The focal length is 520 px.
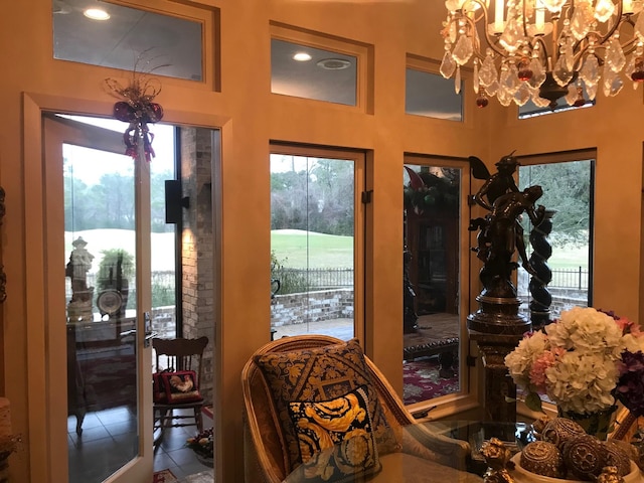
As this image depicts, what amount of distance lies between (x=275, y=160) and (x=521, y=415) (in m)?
2.55

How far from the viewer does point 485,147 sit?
398cm

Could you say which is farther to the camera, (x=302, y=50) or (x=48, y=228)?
(x=302, y=50)

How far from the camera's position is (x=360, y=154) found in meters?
3.39

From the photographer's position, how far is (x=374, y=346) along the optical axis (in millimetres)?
3359

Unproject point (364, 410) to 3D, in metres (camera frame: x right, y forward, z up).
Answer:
(0.20, 2.44, -0.79)

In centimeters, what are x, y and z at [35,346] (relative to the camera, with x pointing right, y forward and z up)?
(-125, 228, -46)

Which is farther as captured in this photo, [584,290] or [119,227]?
[584,290]

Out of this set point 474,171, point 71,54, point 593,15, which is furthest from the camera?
point 474,171

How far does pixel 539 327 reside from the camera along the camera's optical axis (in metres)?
3.82

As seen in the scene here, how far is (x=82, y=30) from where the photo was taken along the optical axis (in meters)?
2.44

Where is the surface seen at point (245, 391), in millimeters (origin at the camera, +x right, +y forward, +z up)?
(-368, 2496, -719)

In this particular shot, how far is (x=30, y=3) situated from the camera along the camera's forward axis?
2248mm

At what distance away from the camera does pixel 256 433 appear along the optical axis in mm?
2381

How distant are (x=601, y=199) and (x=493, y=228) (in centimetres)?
75

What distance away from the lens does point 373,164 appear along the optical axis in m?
3.36

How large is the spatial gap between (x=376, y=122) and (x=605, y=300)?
183cm

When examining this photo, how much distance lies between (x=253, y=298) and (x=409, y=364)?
1.41 meters

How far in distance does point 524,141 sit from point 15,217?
3.24 m

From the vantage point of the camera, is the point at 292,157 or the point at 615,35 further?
the point at 292,157

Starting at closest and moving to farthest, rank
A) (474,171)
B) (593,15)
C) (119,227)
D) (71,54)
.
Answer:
(593,15) → (71,54) → (119,227) → (474,171)

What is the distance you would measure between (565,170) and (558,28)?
1.09 m

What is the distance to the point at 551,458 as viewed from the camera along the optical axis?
156cm
